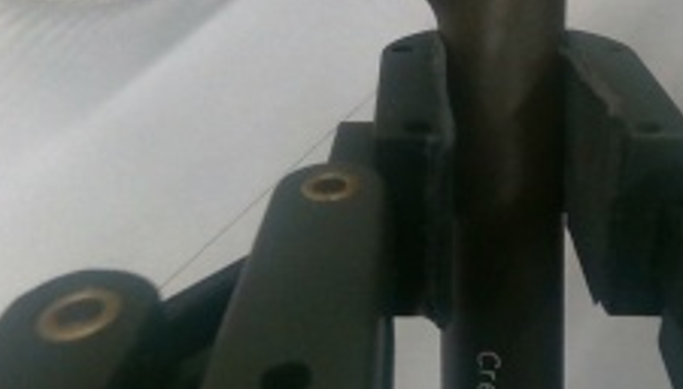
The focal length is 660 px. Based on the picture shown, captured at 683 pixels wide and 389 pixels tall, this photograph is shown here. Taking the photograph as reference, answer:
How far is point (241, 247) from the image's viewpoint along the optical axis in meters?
0.220

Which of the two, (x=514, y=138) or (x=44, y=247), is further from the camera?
(x=44, y=247)

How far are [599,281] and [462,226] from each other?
21mm

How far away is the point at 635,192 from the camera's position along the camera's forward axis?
0.077m

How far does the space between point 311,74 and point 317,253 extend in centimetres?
18.5

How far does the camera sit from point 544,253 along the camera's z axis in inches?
3.76

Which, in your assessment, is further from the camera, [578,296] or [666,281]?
[578,296]

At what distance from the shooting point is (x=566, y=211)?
0.096 metres

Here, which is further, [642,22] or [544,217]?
[642,22]

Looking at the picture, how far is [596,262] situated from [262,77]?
184mm

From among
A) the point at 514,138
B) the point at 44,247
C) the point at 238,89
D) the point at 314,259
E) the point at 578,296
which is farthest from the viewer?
the point at 238,89

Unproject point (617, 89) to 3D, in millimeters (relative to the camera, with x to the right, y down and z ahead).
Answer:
(37, -14, 84)

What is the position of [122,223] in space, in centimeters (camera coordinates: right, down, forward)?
(-6.8, 0.9, 22.7)

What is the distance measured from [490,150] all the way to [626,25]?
0.630ft

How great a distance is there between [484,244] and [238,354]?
0.047 meters

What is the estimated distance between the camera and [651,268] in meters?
0.081

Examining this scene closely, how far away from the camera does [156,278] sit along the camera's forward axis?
21.7cm

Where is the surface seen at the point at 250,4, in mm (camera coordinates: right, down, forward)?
(-35, -75, 266)

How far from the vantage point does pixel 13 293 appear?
0.721ft

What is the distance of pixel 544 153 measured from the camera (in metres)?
0.094

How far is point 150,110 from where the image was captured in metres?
0.246

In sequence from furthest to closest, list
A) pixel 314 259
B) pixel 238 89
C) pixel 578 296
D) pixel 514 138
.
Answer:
pixel 238 89
pixel 578 296
pixel 514 138
pixel 314 259

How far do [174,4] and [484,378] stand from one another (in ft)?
0.709
